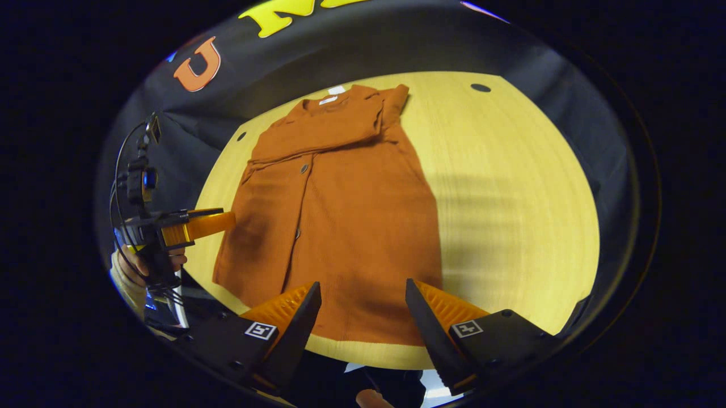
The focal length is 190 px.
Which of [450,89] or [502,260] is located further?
[450,89]

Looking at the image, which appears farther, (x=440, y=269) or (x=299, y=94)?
(x=299, y=94)

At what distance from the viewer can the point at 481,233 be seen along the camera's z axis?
0.617 ft

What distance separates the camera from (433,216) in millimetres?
210

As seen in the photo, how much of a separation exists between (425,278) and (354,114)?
359 mm

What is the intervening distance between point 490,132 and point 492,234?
0.205m

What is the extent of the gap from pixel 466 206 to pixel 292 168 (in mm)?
304

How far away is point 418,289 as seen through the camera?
122 mm

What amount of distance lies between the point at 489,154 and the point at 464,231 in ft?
0.486

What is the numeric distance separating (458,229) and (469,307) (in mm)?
132

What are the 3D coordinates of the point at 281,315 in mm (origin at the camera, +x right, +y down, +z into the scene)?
(-49, 72, 83)

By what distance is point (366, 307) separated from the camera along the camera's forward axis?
0.615 feet

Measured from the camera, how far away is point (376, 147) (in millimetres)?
285

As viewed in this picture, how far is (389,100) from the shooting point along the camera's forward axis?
0.299m

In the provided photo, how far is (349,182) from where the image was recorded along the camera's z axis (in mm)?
271

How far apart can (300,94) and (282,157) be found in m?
0.405

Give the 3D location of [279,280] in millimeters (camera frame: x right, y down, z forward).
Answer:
(-125, 122, 232)

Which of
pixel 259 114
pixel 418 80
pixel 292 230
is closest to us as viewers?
pixel 292 230

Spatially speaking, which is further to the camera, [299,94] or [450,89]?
[299,94]

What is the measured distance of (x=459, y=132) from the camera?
256 mm

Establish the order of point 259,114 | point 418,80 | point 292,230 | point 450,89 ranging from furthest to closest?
point 259,114
point 418,80
point 450,89
point 292,230

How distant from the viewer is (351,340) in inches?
6.77

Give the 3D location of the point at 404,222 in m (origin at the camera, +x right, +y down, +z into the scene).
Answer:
(0.050, 0.020, 0.219)
